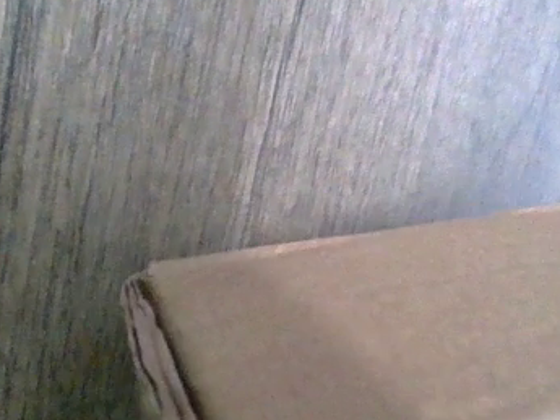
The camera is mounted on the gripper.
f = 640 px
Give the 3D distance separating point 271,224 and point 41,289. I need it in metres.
0.039 metres.
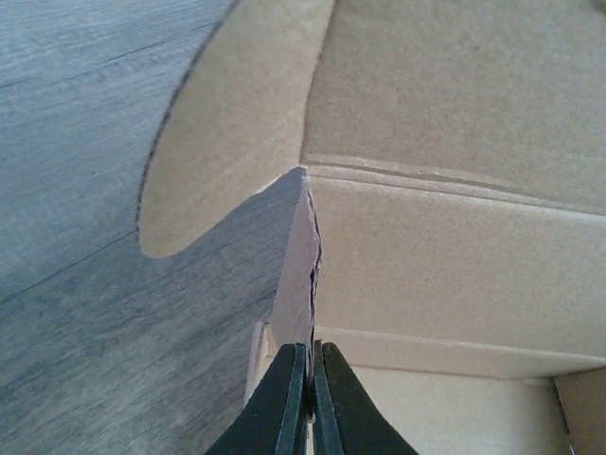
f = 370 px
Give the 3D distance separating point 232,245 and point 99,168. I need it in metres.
0.096 metres.
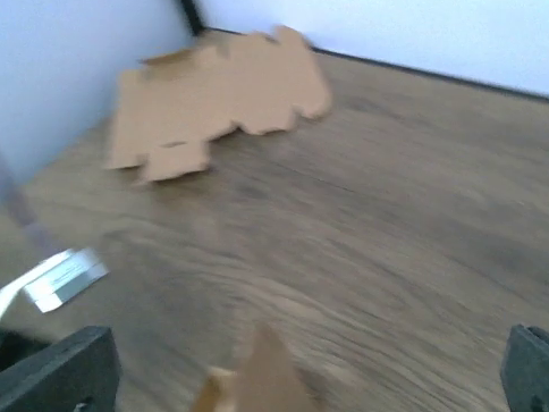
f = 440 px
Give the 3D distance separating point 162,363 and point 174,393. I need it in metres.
0.033 metres.
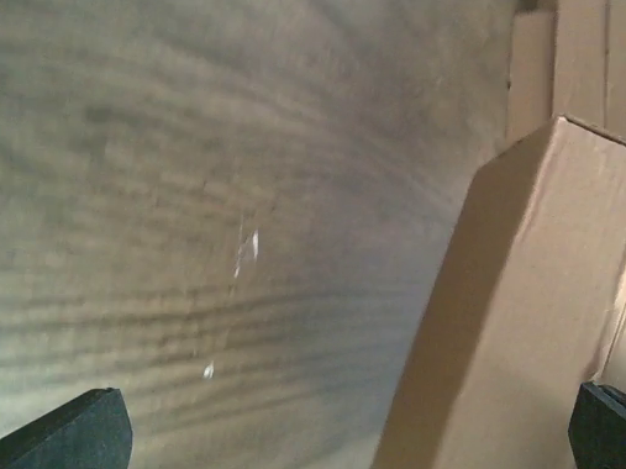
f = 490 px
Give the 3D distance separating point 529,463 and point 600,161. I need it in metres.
0.123 metres.
